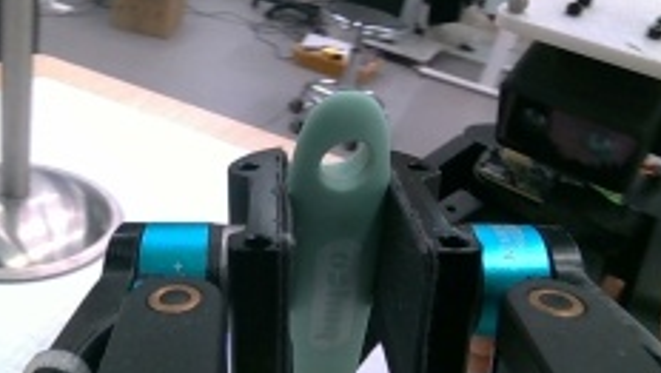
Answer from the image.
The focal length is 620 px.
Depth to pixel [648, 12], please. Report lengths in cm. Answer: Around 17.3 cm.
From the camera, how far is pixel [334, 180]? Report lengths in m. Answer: Around 0.099 m.
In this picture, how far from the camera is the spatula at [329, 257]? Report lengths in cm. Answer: Around 10.5 cm.
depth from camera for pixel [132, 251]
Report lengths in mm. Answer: Around 81 mm.
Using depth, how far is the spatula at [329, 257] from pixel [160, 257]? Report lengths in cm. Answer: Around 3.3 cm.
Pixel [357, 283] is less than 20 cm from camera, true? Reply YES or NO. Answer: YES.
